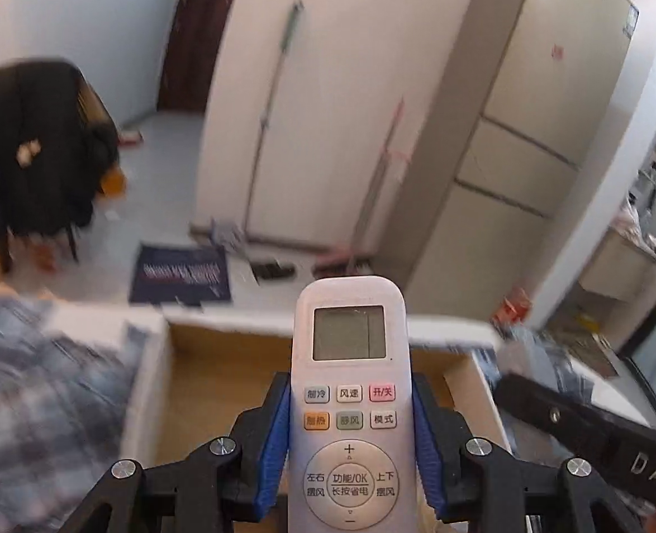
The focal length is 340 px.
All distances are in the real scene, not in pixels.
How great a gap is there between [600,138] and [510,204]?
71.0 cm

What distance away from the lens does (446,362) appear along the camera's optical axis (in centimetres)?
26.3

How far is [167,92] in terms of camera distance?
3370 mm

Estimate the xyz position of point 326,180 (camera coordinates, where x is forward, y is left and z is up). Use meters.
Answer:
(1.555, 0.012, 0.399)

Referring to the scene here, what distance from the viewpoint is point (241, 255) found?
162.2 centimetres

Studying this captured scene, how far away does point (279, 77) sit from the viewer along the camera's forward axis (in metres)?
1.271

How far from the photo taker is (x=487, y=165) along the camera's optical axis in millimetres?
1062

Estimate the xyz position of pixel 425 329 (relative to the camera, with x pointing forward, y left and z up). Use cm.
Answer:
(36.7, -10.8, -7.0)

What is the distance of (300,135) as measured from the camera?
142.5cm

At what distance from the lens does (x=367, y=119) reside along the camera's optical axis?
1407 mm

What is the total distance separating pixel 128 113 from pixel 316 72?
258.5 cm

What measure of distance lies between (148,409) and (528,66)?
4.143ft

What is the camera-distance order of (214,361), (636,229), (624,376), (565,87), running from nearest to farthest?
(214,361), (565,87), (636,229), (624,376)

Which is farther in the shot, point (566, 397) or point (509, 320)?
point (509, 320)

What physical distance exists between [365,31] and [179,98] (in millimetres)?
3122

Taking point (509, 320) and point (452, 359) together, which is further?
point (509, 320)

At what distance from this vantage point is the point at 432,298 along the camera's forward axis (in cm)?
139.9

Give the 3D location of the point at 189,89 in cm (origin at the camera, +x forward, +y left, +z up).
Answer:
(339.7, 163.5, 207.7)

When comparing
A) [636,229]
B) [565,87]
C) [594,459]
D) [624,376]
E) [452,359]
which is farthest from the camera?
[624,376]

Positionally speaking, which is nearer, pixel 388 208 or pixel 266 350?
pixel 266 350

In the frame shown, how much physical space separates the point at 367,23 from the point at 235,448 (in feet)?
5.013

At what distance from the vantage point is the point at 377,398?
10.1cm

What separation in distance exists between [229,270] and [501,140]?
1.234 metres
